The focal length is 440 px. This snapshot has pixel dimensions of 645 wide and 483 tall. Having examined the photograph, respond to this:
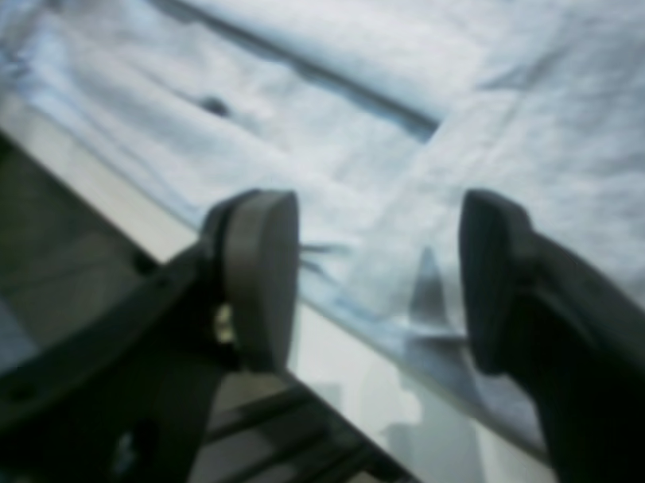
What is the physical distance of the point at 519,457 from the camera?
15.0 centimetres

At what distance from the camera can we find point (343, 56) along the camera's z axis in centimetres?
19.8

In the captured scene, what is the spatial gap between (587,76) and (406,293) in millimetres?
90

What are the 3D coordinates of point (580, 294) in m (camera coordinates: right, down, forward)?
(0.043, 0.009, 0.067)

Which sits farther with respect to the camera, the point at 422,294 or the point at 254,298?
the point at 422,294

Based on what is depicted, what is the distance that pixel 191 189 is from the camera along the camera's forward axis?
0.26 meters

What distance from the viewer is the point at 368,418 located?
0.608 feet

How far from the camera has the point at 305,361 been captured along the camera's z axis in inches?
8.10

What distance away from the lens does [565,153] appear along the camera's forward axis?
0.13m

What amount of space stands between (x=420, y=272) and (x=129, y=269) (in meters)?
1.66

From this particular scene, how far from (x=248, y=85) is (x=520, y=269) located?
204 millimetres

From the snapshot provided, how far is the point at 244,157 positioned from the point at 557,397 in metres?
0.20

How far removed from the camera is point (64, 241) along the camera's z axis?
188.3 centimetres

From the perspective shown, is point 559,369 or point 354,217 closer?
point 559,369

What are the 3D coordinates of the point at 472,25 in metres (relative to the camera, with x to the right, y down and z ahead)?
(0.058, -0.083, 0.163)

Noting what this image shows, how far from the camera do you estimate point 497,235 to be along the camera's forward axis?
0.09 meters

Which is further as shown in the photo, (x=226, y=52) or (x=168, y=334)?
(x=226, y=52)
